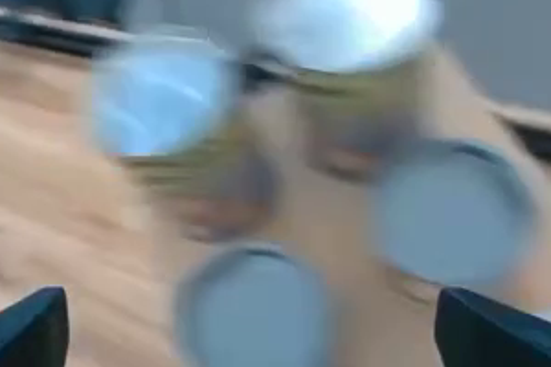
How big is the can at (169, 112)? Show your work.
Actual span ~ 11.3 cm
Edge pixels: (142, 33), (214, 240)
Span in pixels = sqrt((214 - 142)**2 + (240 - 33)**2) = 219 px
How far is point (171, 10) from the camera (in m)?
1.826
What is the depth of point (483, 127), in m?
0.308
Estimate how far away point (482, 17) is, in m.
1.477
